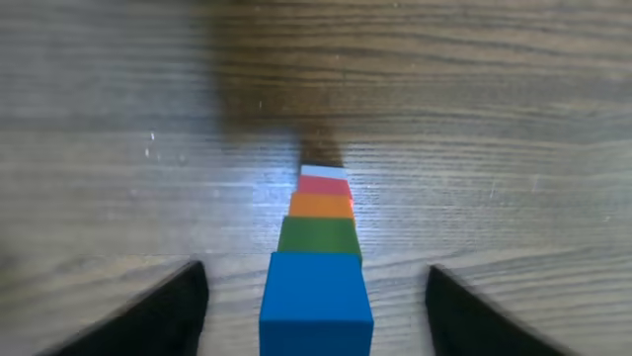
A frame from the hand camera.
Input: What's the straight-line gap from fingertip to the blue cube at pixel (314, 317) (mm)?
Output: About 26 millimetres
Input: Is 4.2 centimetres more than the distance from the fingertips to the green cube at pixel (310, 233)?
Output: Yes
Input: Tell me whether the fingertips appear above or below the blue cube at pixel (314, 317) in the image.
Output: Above
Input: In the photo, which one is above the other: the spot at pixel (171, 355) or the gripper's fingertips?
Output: The gripper's fingertips
